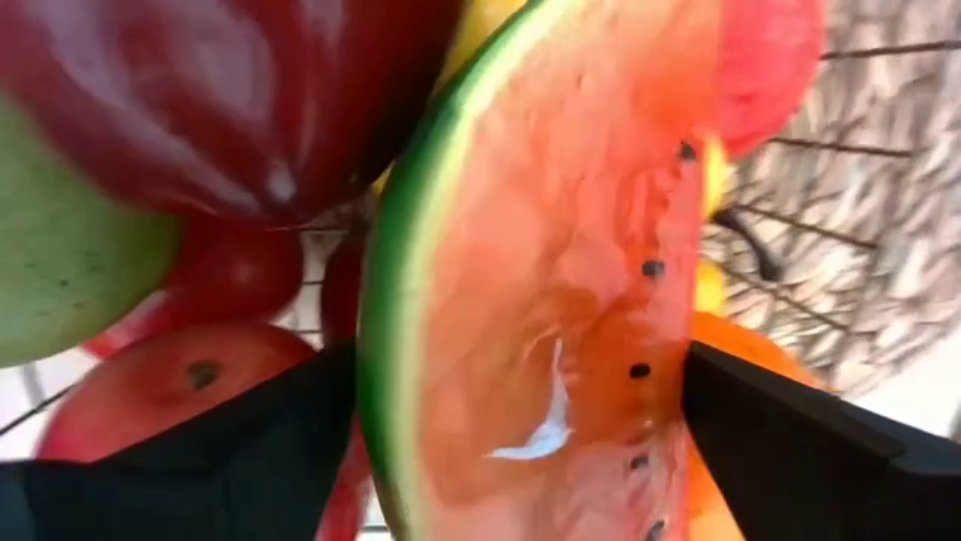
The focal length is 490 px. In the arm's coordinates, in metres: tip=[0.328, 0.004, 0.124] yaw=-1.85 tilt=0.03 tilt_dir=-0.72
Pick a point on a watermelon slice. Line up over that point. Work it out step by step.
Watermelon slice: pixel (542, 301)
Going straight down, the gripper lands at: (526, 354)
Error right in the picture ≈ -0.002 m
Error up in the picture ≈ 0.024 m
Picture right, in the arm's axes = (cos(yaw), sin(yaw)) = (cos(-1.85), sin(-1.85)) = (-0.276, -0.961)
Picture up, in the arm's axes = (-sin(yaw), cos(yaw)) = (0.961, -0.276)
Move = error right · picture right + error up · picture up = -0.002 · (-0.276, -0.961) + 0.024 · (0.961, -0.276) = (0.024, -0.005) m
Goal = tip + move = (0.328, 0.004) + (0.024, -0.005) = (0.352, -0.001) m
Distance to move = √(0.024² + (-0.005)²) = 0.025 m
Lined up before moving (within 0.02 m)? 0.025 ≥ 0.02, so no
